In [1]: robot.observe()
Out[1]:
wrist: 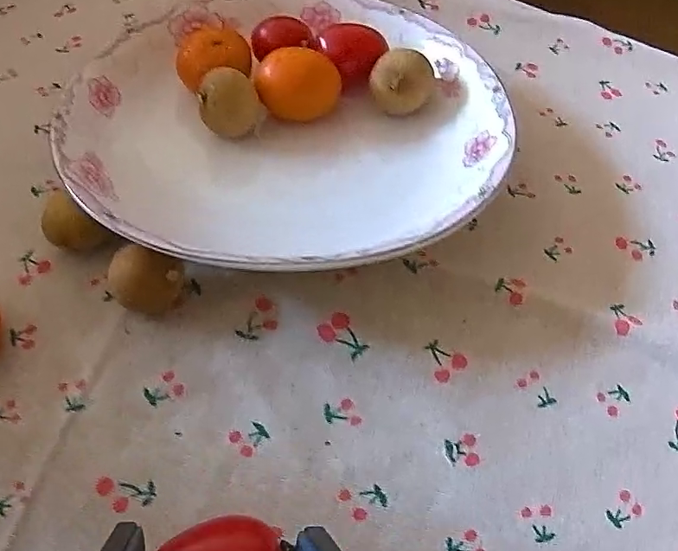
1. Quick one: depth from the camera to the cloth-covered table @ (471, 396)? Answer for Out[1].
The distance from the camera to the cloth-covered table @ (471, 396) is 8in.
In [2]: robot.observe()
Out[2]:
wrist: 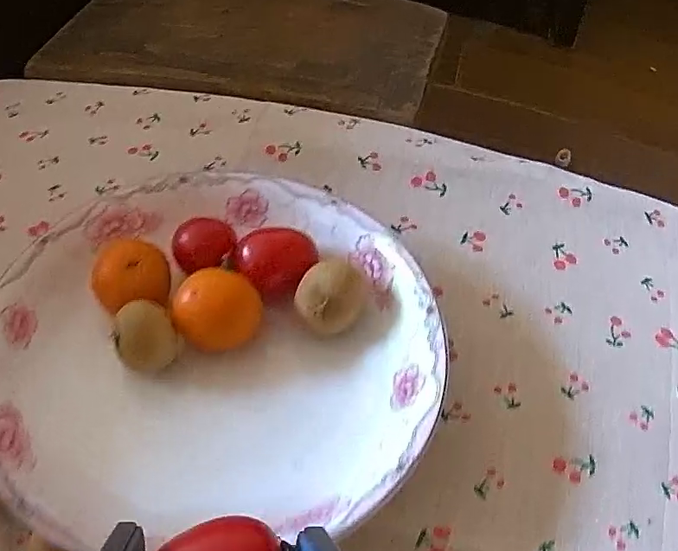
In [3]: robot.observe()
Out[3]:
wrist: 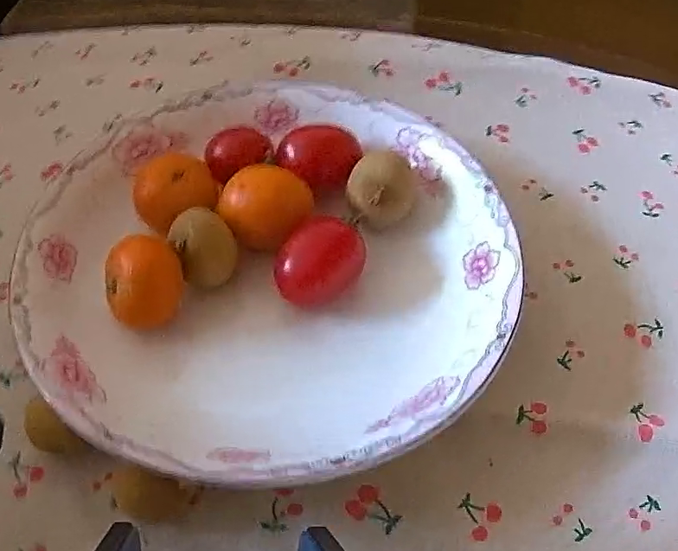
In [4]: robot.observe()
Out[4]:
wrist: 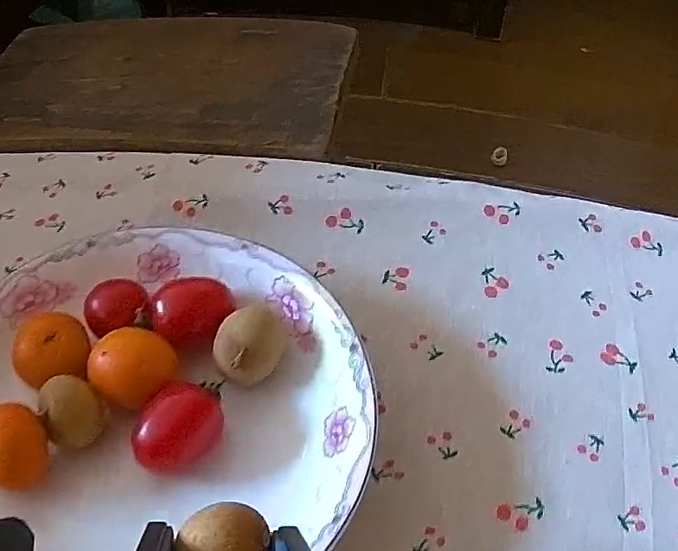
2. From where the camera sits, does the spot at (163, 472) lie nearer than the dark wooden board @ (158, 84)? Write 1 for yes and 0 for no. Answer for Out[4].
1
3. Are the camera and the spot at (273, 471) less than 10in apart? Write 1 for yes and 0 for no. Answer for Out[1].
1
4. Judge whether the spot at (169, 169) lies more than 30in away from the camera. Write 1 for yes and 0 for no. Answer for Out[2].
0
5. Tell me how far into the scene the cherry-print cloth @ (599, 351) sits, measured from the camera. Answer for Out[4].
The cherry-print cloth @ (599, 351) sits 11in from the camera.
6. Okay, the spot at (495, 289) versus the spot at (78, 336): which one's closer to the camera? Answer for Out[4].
Between the spot at (495, 289) and the spot at (78, 336), the one closer to the camera is the spot at (78, 336).
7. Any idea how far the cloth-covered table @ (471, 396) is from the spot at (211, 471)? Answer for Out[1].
Going straight from the cloth-covered table @ (471, 396) to the spot at (211, 471) covers 4in.
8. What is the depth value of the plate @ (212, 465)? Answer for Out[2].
From the lens, the plate @ (212, 465) is about 9in away.
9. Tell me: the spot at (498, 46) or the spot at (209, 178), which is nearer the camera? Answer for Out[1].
Of the spot at (498, 46) and the spot at (209, 178), nearest the camera position is the spot at (209, 178).
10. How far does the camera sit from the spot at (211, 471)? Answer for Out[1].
The range from the camera to the spot at (211, 471) is 8in.
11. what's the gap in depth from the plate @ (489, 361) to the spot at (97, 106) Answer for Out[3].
The difference in camera distance, the spot at (97, 106) minus the plate @ (489, 361), is 5in.
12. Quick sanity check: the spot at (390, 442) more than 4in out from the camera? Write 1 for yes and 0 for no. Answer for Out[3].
1
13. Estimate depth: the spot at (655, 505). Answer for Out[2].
The camera sees the spot at (655, 505) at a depth of 9in.
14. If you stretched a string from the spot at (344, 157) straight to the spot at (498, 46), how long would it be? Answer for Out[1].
The distance of the spot at (344, 157) from the spot at (498, 46) is about 6in.
